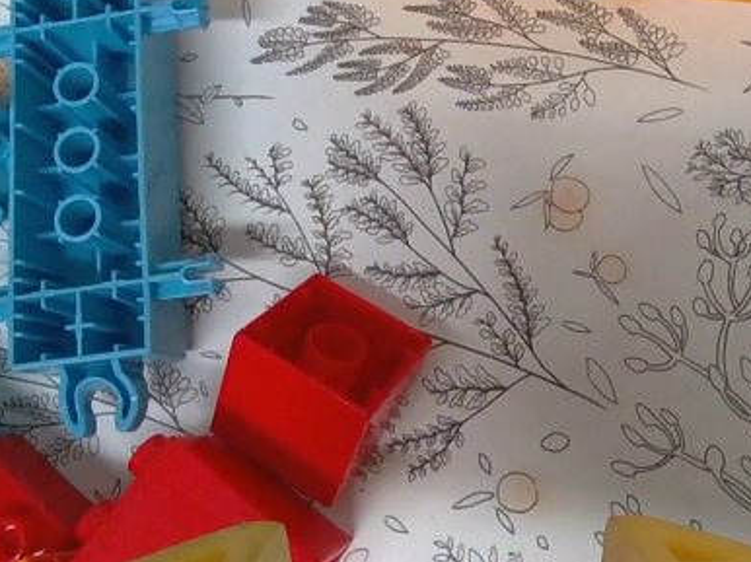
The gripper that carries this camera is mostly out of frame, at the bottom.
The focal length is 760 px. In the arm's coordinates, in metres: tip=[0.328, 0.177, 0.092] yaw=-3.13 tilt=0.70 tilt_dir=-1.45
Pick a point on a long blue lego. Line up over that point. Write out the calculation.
Long blue lego: at (82, 189)
Where the gripper would land: (476, 514)
Error right in the picture ≈ -0.087 m
Error up in the picture ≈ 0.073 m
Picture right, in the arm's axes = (cos(yaw), sin(yaw)) = (cos(-3.13), sin(-3.13)) = (-1.000, -0.012)
Picture up, in the arm's axes = (-sin(yaw), cos(yaw)) = (0.012, -1.000)
Move = error right · picture right + error up · picture up = -0.087 · (-1.000, -0.012) + 0.073 · (0.012, -1.000) = (0.088, -0.072) m
New position = tip + move = (0.328, 0.177) + (0.088, -0.072) = (0.416, 0.105) m
Distance to move = √(0.088² + (-0.072)²) = 0.114 m
Lined up before moving (within 0.02 m)? 0.114 ≥ 0.02, so no
